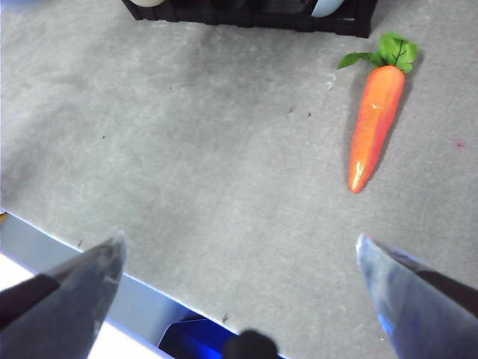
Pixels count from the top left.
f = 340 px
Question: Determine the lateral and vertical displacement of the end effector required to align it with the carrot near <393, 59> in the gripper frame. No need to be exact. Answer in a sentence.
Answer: The alignment correction needed for the carrot near <393, 59> in the gripper's own frame is 17 centimetres right and 6 centimetres up.

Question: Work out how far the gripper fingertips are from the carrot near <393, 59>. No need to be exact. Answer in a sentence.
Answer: The carrot near <393, 59> lies roughly 33 centimetres from the fingertips.

